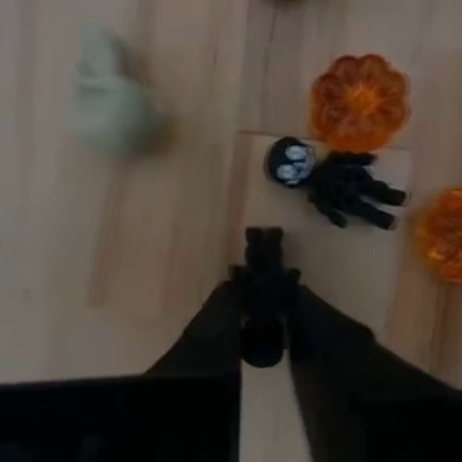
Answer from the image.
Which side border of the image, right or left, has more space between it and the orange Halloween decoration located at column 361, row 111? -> Left
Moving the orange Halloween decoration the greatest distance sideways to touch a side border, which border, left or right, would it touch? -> Left
